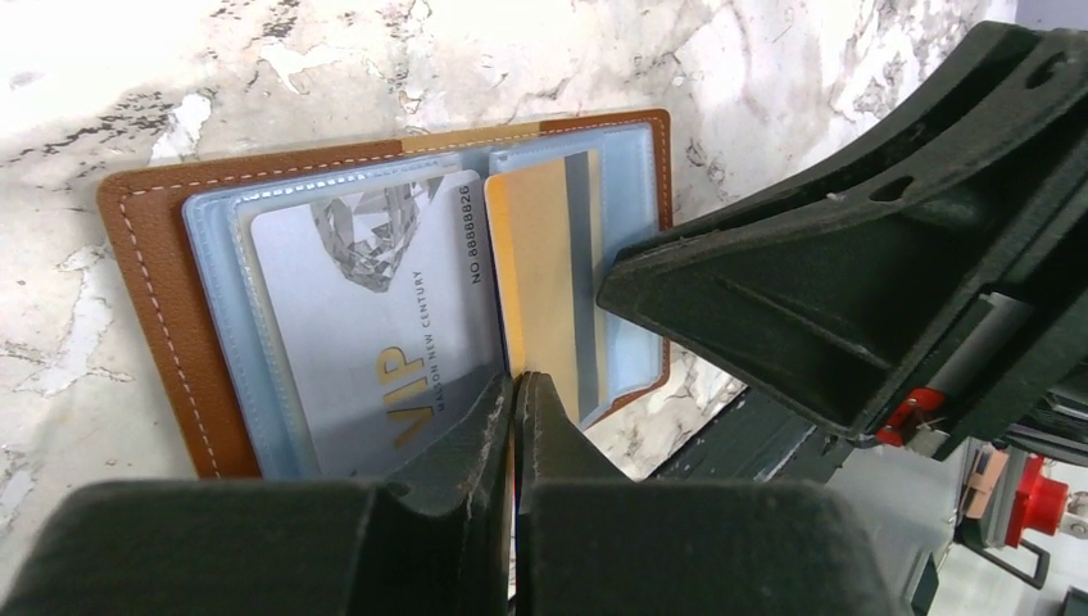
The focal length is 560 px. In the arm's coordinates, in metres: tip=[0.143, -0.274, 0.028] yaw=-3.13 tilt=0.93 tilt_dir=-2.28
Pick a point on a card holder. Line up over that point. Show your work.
Card holder: at (236, 436)
Spot straight below the gripper: (484, 369)
Gap right in the image ≈ -0.066 m
Gap up in the image ≈ -0.001 m
Image right, in the arm's axes = (cos(yaw), sin(yaw)) = (cos(-3.13), sin(-3.13)) = (-1.000, -0.012)
Image up, in the arm's axes = (-sin(yaw), cos(yaw)) = (0.012, -1.000)
Move = gap right * image right + gap up * image up = -0.066 * (-1.000, -0.012) + (-0.001) * (0.012, -1.000) = (0.066, 0.002) m
Goal = tip + move = (0.143, -0.274) + (0.066, 0.002) = (0.209, -0.272) m
Distance to move = sqrt(0.066^2 + 0.002^2) = 0.066 m
Lined up before moving (within 0.02 m)? 0.066 >= 0.02, so no
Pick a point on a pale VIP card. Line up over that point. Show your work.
Pale VIP card: at (375, 256)
Spot straight below the gripper: (484, 369)
Gap right in the image ≈ -0.033 m
Gap up in the image ≈ 0.036 m
Image right, in the arm's axes = (cos(yaw), sin(yaw)) = (cos(-3.13), sin(-3.13)) = (-1.000, -0.012)
Image up, in the arm's axes = (-sin(yaw), cos(yaw)) = (0.012, -1.000)
Move = gap right * image right + gap up * image up = -0.033 * (-1.000, -0.012) + 0.036 * (0.012, -1.000) = (0.033, -0.036) m
Goal = tip + move = (0.143, -0.274) + (0.033, -0.036) = (0.176, -0.310) m
Distance to move = sqrt(0.033^2 + (-0.036)^2) = 0.049 m
Lined up before moving (within 0.02 m)? 0.049 >= 0.02, so no
